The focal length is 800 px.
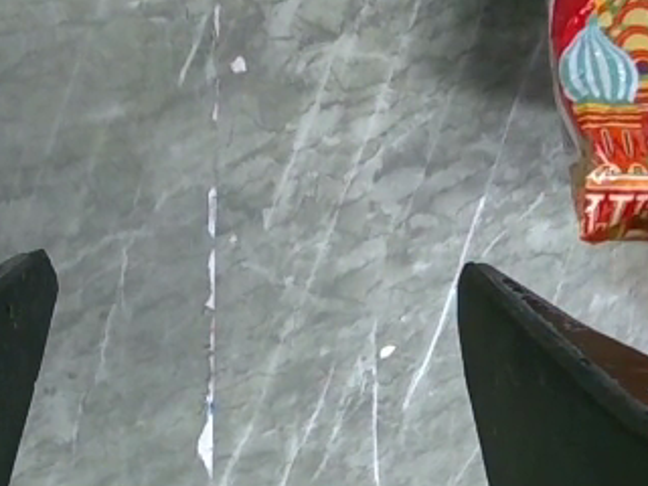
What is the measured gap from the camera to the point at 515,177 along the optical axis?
364 mm

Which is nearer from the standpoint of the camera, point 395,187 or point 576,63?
point 576,63

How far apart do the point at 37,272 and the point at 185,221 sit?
12.7cm

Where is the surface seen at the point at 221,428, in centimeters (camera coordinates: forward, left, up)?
(30.2, 3.9, -6.9)

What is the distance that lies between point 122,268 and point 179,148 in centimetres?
4.4

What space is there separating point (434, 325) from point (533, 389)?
25.2cm

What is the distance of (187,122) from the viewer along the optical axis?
26.0 centimetres

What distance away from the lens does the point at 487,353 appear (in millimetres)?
130

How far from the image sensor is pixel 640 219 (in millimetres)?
242

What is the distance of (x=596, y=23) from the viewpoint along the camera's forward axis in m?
0.23

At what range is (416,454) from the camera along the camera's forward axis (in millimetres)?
371

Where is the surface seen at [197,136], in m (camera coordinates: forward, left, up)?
(0.264, 0.043, 0.036)

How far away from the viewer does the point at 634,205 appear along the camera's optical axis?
0.23 m

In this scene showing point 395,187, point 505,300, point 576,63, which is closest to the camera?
point 505,300

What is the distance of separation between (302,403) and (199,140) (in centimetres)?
11.9

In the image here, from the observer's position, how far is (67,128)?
0.24 meters

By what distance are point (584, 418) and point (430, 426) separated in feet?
0.95

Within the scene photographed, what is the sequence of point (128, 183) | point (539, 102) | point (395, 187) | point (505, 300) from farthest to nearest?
point (539, 102) → point (395, 187) → point (128, 183) → point (505, 300)

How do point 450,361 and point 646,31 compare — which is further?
point 450,361

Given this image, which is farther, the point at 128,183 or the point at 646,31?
the point at 128,183

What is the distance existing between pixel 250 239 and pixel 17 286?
16.0cm

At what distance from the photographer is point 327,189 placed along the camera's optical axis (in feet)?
0.99

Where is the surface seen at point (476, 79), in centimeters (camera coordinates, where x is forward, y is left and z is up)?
(33.5, -6.4, 6.9)
